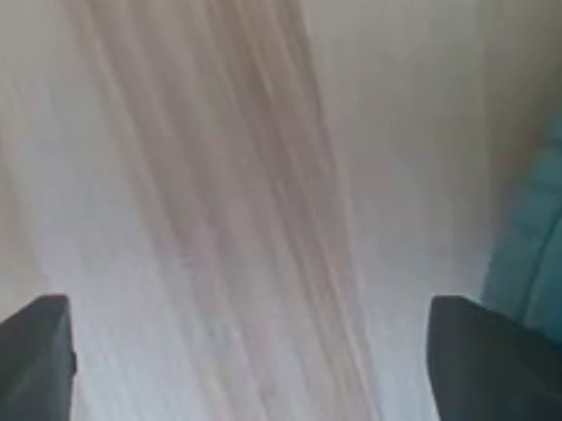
> How far is the spot at pixel (407,163) from where the picture was taken? Give it in centimeters.
13
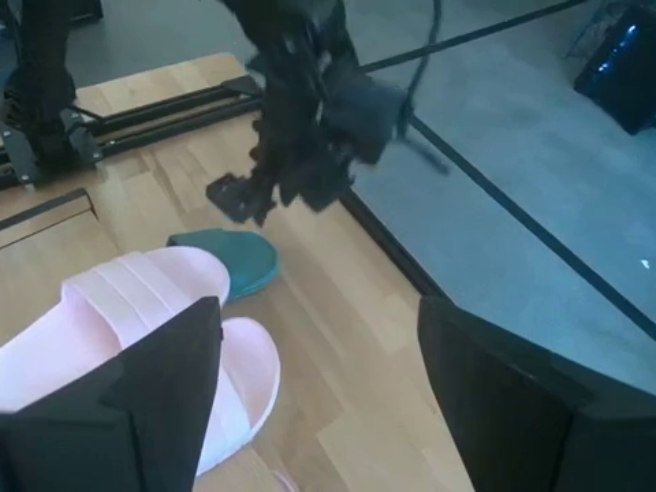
> How far is the spot at pixel (558,215) from where the picture was taken? Give it in centimeters.
210
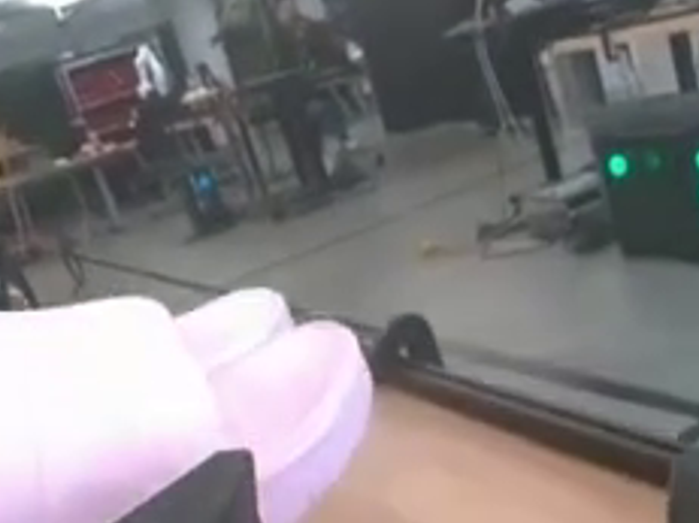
> How far is the spot at pixel (694,155) from where the picture was taken? Give it in centimeters.
348
